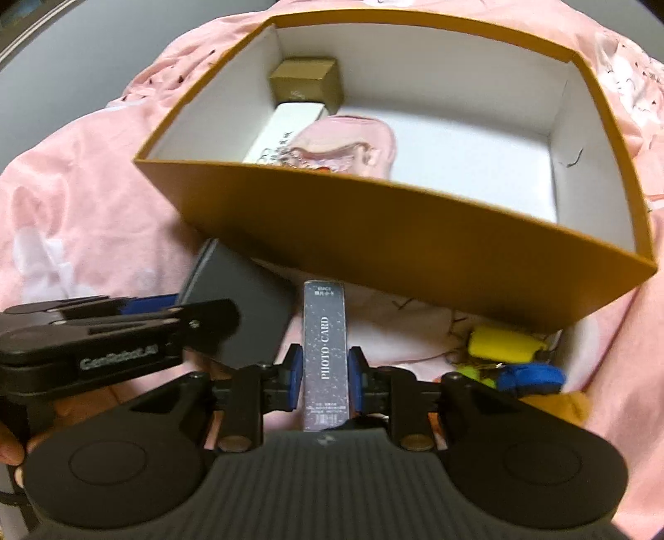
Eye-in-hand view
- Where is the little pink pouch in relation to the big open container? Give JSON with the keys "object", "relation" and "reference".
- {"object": "pink pouch", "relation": "in", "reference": "big open container"}
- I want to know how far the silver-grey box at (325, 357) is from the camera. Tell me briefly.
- 13.1 cm from the camera.
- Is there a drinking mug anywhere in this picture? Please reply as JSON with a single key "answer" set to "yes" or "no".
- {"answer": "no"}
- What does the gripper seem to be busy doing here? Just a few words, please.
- picking up a small box
